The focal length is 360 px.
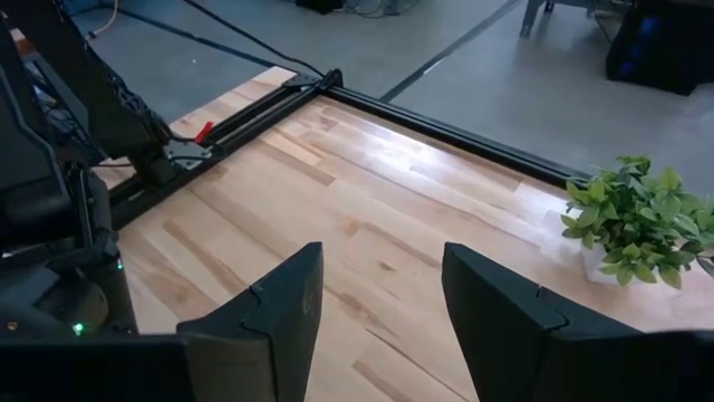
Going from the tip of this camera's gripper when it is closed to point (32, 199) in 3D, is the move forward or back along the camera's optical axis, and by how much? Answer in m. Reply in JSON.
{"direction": "forward", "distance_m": 0.138}

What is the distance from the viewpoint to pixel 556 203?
0.539m

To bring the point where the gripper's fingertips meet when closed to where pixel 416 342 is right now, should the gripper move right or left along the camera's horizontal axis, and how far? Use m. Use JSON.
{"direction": "right", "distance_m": 0.060}

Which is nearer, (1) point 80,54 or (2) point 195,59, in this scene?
(1) point 80,54

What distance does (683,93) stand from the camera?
2224 millimetres

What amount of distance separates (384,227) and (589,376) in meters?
0.477

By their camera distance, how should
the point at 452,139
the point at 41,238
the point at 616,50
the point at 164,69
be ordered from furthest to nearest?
the point at 164,69, the point at 616,50, the point at 452,139, the point at 41,238

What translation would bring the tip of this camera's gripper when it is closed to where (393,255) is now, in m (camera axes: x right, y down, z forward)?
(0.042, 0.057, 0.383)

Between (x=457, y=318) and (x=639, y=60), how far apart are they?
292.1 centimetres

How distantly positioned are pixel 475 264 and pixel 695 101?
9.700 ft

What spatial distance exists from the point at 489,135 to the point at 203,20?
2908mm

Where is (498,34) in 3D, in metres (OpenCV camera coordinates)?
(1.162, -1.330, 2.924)

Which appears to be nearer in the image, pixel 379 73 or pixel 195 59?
pixel 379 73

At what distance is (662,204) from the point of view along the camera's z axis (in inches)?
12.99

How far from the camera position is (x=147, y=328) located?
1.444 ft

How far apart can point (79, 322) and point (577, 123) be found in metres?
2.426

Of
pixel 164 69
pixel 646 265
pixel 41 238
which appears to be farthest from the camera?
pixel 164 69

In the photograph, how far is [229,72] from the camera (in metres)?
2.694

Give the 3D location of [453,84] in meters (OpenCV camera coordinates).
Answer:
(0.668, -0.771, 2.450)

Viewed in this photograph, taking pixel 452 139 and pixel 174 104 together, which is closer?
pixel 452 139

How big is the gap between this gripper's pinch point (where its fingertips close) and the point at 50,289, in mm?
235

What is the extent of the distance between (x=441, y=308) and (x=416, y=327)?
0.129ft

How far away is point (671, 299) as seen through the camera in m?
0.425

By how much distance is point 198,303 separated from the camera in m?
0.460

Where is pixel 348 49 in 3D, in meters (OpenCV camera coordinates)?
(-0.045, -1.179, 2.877)

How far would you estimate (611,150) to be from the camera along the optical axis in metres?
1.920

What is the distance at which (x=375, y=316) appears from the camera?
434mm
